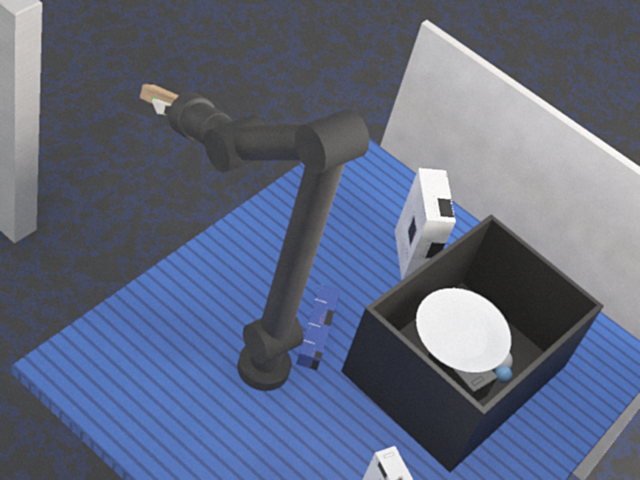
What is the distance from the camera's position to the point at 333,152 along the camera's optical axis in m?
1.789

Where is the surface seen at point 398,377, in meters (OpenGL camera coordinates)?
(0.151, -0.264, -2.229)

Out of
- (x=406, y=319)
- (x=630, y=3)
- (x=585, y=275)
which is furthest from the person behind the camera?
(x=630, y=3)

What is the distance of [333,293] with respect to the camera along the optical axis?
2.436 metres

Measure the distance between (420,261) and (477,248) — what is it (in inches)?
4.93

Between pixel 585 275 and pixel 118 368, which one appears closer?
pixel 118 368

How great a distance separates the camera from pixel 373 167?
9.062 ft

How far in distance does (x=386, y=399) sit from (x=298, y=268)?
0.410 metres

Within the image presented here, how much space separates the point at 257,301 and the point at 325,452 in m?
0.373

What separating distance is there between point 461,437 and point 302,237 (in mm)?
522

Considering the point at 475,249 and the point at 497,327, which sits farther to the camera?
the point at 475,249

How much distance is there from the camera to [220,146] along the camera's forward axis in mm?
2014

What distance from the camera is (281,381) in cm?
228.6

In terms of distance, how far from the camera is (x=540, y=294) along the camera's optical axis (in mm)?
2422

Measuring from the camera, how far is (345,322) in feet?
8.024

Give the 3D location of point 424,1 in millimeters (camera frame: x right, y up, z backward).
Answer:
(412, 940, -4567)

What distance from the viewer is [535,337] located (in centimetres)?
249.5

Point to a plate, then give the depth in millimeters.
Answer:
(463,330), 2292 millimeters
